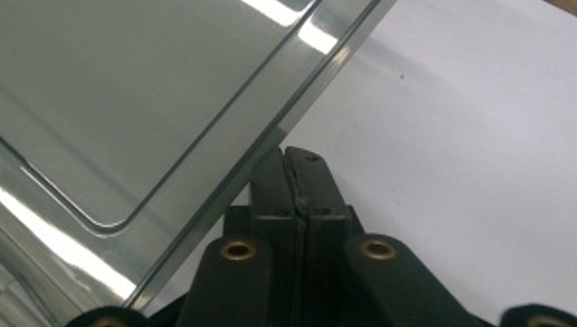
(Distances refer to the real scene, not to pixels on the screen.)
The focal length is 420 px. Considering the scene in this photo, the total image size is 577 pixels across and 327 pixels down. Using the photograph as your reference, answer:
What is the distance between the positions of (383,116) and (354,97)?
1.1cm

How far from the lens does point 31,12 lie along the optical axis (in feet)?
0.417

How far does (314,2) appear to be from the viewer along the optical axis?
0.136 meters

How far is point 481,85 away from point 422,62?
20mm

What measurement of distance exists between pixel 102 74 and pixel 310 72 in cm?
5.9

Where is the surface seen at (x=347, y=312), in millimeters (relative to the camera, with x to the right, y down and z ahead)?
(10, 25, 73)

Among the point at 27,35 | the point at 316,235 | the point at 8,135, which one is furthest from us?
the point at 27,35

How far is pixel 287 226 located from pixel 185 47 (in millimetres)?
72

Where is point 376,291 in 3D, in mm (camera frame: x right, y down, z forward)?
(13, 19, 63)

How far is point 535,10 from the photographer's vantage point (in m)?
0.155

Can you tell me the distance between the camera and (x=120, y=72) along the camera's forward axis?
0.116 m

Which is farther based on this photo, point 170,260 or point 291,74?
point 291,74

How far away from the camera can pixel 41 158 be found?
98mm

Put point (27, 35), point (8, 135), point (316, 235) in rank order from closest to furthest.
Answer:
1. point (316, 235)
2. point (8, 135)
3. point (27, 35)

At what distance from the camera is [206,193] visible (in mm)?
96

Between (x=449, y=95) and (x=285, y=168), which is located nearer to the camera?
(x=285, y=168)

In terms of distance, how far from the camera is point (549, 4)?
157 mm

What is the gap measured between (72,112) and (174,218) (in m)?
0.043

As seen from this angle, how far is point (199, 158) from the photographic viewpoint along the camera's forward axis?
101 millimetres

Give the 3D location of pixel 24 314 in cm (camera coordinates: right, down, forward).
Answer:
(-5.4, 3.1, 8.1)

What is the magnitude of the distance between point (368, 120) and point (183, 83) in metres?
0.056

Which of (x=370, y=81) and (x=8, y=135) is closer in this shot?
(x=8, y=135)

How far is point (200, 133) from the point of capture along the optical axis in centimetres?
10.5
